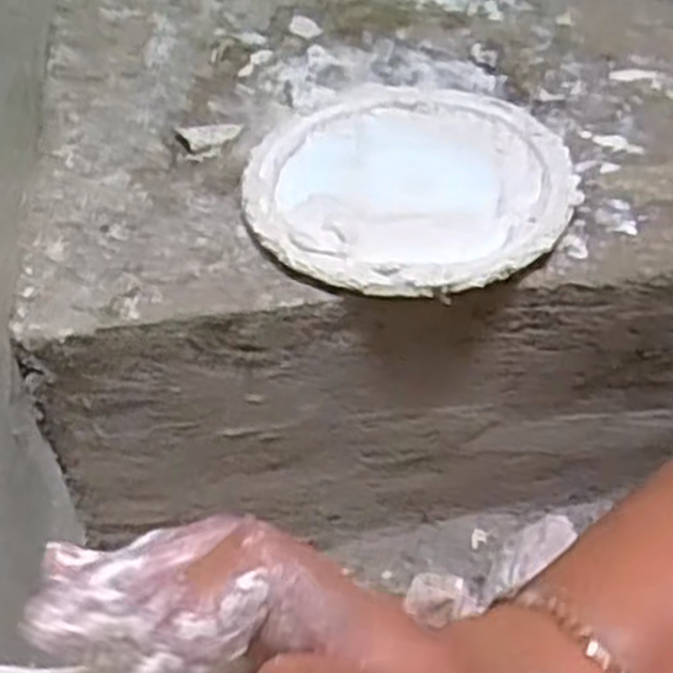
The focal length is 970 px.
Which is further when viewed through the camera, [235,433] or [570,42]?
[570,42]

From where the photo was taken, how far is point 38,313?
47.5 centimetres

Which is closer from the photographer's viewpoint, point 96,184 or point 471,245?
point 471,245

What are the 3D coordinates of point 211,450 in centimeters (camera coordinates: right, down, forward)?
(-7.1, 6.5, 55.1)

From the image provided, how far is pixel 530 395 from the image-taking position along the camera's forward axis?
1.825 ft

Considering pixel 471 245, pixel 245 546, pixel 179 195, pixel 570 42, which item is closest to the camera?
pixel 245 546

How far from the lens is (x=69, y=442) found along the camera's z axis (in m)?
0.534

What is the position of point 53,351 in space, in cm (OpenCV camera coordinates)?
(-14.2, 0.8, 47.8)

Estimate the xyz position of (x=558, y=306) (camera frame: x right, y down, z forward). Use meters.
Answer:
(0.113, -0.016, 0.501)

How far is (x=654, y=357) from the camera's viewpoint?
540 mm

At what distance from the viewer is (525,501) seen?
0.629 meters

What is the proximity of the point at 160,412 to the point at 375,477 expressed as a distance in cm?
14.3

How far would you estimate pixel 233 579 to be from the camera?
21.0 cm

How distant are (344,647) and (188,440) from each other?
0.336m

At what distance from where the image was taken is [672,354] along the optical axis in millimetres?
540

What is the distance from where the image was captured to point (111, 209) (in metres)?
0.526

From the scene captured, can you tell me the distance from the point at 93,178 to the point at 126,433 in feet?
0.485

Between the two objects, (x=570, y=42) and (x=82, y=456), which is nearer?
(x=82, y=456)

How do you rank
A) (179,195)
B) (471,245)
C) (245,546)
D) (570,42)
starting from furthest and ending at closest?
(570,42), (179,195), (471,245), (245,546)

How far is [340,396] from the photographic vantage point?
1.754 ft

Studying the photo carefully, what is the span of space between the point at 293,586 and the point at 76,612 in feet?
0.169

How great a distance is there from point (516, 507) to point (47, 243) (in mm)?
336

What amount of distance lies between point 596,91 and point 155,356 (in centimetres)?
31.1
